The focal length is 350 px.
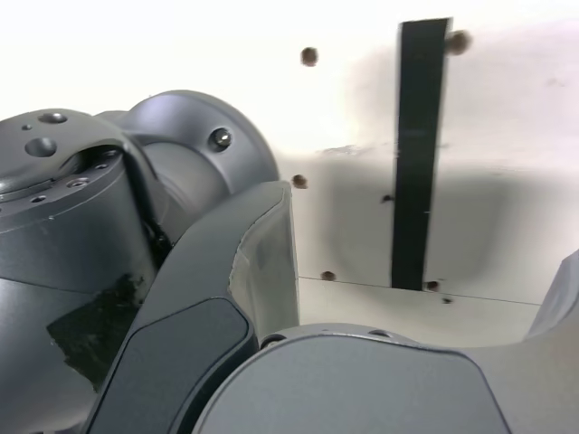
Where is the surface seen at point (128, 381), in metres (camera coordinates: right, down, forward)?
(-0.028, 0.029, 0.062)

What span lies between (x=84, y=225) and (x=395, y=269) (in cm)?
17.3

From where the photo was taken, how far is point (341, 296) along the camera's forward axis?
0.242 meters

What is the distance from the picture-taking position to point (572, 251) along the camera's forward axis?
0.180 m

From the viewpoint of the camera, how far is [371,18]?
0.151 m

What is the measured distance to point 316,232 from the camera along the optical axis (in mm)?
220

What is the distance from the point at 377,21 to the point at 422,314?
175 millimetres

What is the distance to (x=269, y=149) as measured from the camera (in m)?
0.197

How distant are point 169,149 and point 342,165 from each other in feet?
0.296

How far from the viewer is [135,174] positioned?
0.402 ft

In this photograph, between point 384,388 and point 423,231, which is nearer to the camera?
point 384,388

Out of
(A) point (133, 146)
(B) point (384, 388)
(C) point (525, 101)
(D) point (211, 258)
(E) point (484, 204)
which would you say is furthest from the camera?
(E) point (484, 204)

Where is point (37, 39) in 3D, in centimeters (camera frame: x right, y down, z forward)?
(-14.5, -10.4, 20.3)

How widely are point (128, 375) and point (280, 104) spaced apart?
150 millimetres

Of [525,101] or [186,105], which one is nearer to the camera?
[525,101]

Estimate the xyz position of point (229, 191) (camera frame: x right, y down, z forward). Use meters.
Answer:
(-0.031, -0.014, 0.191)

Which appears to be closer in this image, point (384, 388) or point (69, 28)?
point (384, 388)

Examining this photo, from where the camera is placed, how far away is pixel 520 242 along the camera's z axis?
18.5 centimetres

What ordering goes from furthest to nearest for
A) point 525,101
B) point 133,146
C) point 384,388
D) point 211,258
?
point 525,101, point 133,146, point 211,258, point 384,388

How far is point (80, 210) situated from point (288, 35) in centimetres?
12.0

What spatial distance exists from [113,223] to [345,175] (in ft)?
0.401

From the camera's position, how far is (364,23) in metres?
0.153

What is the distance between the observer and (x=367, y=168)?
0.616 feet
